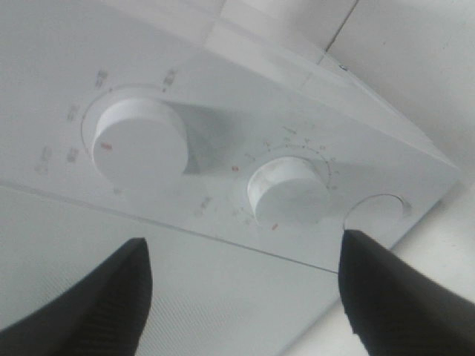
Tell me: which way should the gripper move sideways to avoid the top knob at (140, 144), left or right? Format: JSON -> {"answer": "right"}
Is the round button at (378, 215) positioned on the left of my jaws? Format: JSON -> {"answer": false}
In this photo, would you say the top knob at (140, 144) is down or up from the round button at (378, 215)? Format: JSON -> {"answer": "up"}
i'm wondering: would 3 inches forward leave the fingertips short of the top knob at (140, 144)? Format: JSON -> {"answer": false}
